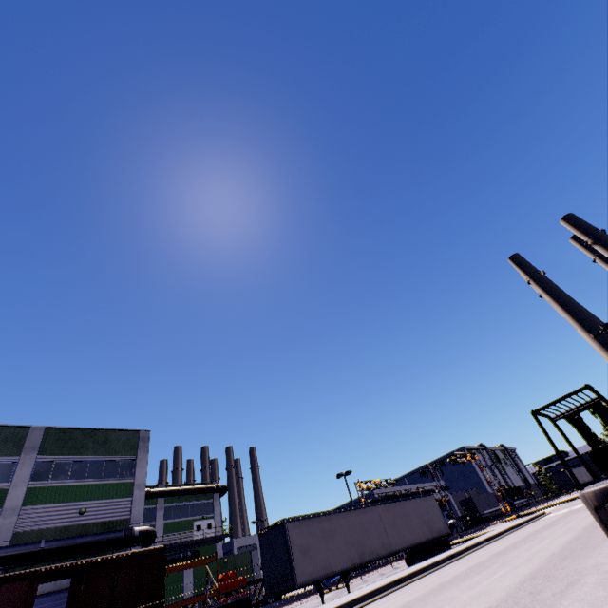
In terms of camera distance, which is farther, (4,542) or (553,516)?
(553,516)

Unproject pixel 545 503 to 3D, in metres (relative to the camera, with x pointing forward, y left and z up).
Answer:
(56.72, -45.11, -37.31)

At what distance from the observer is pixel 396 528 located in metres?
20.3

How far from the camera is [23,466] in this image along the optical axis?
22.1 m

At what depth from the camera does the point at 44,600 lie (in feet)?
62.7

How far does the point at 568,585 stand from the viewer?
536 centimetres

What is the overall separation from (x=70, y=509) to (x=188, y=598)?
1127 centimetres

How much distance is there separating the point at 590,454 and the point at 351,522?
1821 cm

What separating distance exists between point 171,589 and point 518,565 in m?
34.1

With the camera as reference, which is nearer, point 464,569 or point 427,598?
point 427,598

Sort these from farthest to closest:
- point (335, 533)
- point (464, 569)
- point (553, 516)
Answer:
point (553, 516) > point (335, 533) > point (464, 569)

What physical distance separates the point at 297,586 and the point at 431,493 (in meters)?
15.2

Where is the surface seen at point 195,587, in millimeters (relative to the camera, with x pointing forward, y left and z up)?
(30344, 10857, -28305)

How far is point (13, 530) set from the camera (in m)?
19.9

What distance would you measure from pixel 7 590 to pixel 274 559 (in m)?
13.4

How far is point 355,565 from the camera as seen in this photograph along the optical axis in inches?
662

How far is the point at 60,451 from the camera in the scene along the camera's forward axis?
949 inches

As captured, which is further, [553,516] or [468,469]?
[468,469]

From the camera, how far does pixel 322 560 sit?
52.2 ft

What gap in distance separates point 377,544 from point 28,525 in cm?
2319

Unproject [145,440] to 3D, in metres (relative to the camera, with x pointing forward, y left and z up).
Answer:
(28.42, 14.79, -12.75)

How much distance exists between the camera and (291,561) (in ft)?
49.1

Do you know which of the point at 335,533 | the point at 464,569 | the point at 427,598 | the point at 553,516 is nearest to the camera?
the point at 427,598
